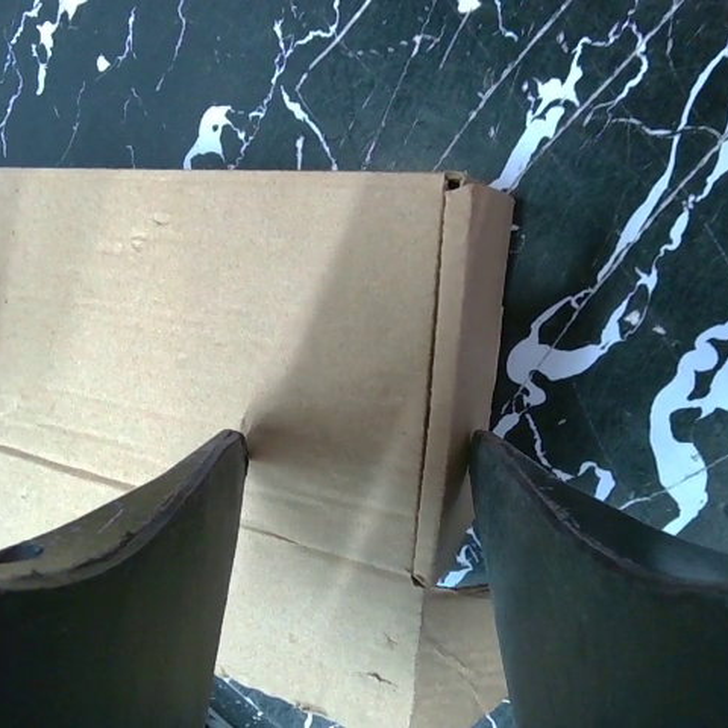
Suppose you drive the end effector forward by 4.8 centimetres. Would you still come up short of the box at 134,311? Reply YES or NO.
NO

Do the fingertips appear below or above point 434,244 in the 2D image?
below

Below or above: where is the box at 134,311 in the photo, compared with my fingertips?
above

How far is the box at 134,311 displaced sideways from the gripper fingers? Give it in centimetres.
left by 6.1 centimetres

